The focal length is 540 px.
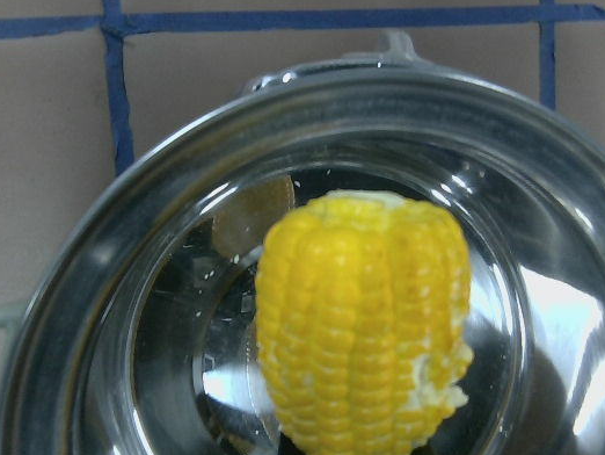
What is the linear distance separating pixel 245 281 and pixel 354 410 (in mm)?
131

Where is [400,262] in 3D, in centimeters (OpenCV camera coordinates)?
(2.1, 0.8, 11.8)

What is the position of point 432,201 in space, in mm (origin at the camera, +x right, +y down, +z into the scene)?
(57, -11, 238)

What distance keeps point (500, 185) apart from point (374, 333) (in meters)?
0.116

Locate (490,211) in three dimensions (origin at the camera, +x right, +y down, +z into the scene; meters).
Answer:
(0.079, -0.007, 0.227)

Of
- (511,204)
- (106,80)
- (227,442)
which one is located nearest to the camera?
(511,204)

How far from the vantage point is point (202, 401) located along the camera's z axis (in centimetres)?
25.1

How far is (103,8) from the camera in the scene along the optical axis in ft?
0.897

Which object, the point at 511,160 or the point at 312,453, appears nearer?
the point at 312,453

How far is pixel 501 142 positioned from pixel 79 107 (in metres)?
0.206

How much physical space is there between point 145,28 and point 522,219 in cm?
20.3

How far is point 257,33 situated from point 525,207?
0.164m

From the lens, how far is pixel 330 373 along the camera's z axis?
0.119 m

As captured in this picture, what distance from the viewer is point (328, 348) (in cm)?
11.8

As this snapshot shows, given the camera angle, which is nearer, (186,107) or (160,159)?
(160,159)

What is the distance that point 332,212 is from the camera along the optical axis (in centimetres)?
12.4

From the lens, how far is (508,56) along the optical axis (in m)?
0.309

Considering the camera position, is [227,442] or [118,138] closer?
[227,442]

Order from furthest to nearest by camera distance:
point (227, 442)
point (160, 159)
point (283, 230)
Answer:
point (227, 442)
point (160, 159)
point (283, 230)

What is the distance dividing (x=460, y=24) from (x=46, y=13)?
21.5cm

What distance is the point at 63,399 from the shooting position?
0.542 feet

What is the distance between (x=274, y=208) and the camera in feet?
0.740

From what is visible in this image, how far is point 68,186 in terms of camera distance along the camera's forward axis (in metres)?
0.282
